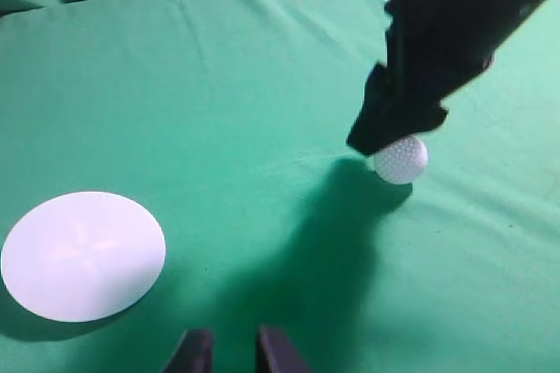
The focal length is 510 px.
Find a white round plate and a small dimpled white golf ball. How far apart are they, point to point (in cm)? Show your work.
White round plate: pixel (84, 254), depth: about 38.1 cm
Small dimpled white golf ball: pixel (401, 162), depth: about 38.7 cm
Difference in the image plane: about 24.7 cm
Depth difference = 38.7 - 38.1 = 0.6 cm
Straight-line distance = sqrt(difference in the image plane^2 + depth difference^2) = sqrt(24.7^2 + 0.6^2) = 24.7 cm
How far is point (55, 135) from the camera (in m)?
0.478
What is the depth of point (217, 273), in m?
0.372
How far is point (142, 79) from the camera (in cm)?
52.6
